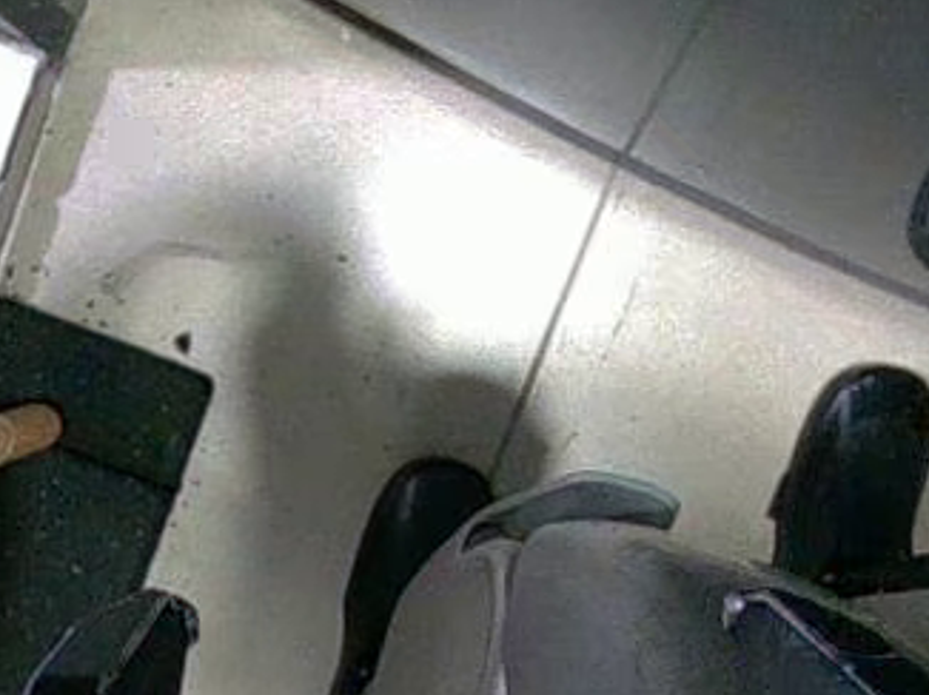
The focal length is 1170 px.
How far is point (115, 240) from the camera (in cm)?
59.6
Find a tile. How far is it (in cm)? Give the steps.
Position in the image: (283, 206)
Opposite edges: (28, 214), (510, 407)
Size in the image = sqrt((510 - 28)**2 + (407 - 214)**2) = 519 px
Physical size ~ 26.7 cm
Depth = focal length * physical size / size in the image = 1170 * 26.7 / 519 = 60.2 cm
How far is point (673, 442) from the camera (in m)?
0.622
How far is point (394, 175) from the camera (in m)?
0.599
